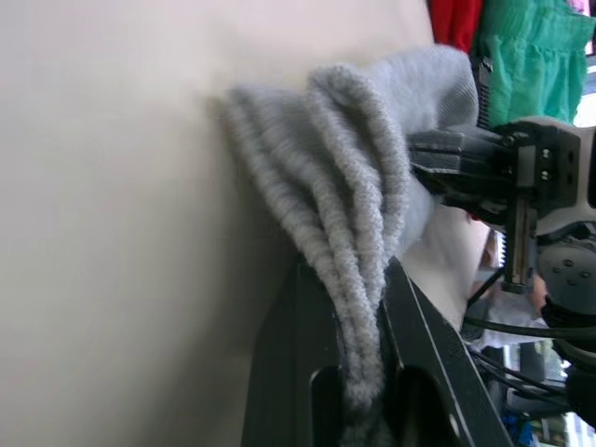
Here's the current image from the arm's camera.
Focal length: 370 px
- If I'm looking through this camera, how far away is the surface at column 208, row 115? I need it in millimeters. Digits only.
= 94
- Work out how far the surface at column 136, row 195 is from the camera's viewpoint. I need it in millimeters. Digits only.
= 78
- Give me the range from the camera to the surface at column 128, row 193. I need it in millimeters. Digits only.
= 77
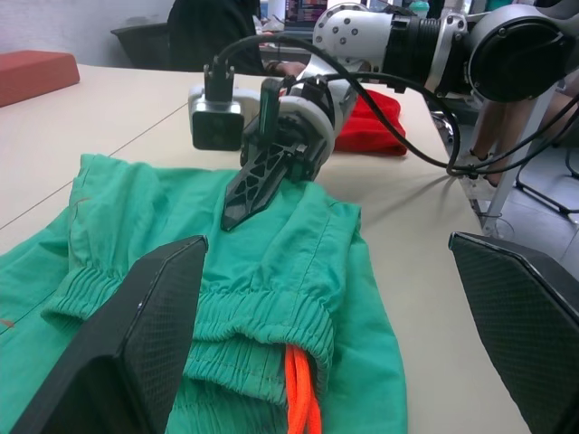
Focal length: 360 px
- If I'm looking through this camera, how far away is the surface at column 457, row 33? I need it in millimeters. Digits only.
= 275
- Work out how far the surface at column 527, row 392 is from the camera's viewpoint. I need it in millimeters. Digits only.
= 69
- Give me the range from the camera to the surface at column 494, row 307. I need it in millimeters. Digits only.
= 80
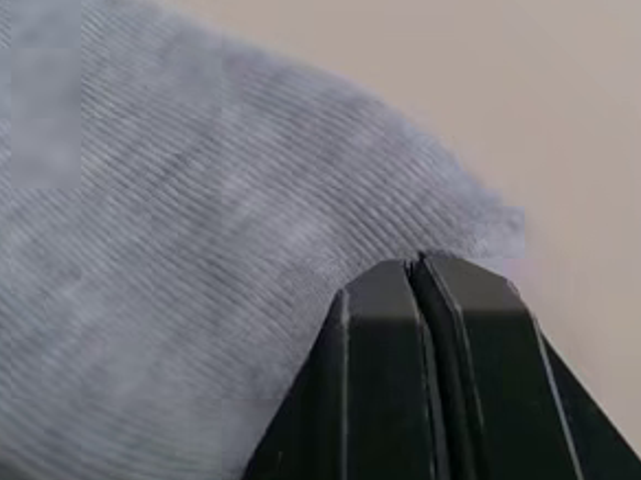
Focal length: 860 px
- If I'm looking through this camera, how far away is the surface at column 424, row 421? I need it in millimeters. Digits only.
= 64
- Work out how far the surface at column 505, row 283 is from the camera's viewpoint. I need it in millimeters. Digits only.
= 80
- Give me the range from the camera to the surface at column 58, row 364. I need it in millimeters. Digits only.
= 88
